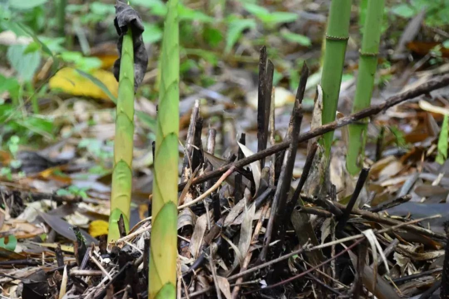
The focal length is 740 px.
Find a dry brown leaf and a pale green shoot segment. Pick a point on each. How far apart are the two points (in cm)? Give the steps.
Dry brown leaf: pixel (246, 231), depth ≈ 92.1 cm
Pale green shoot segment: pixel (124, 140), depth ≈ 97.8 cm
Gap in the image plane ≈ 19.6 cm
Depth gap = 97.8 - 92.1 = 5.7 cm
Straight-line distance = √(gap in the image plane² + depth gap²) = √(19.6² + 5.7²) = 20.4 cm
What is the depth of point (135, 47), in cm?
99.3
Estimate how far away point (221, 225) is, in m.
0.937
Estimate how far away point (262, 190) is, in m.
0.953
